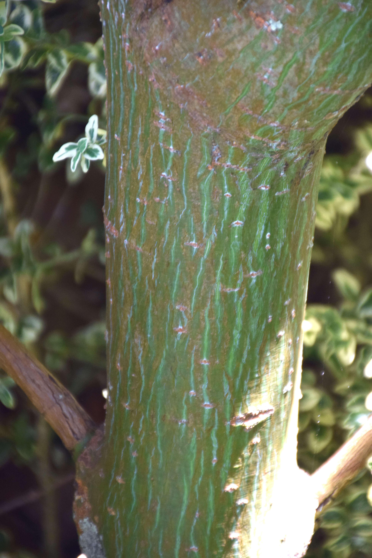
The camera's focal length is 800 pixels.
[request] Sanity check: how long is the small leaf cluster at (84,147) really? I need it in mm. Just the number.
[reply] 27
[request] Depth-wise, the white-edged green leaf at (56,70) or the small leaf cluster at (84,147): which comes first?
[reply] small leaf cluster
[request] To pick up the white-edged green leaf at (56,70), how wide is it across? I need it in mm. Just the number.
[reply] 12
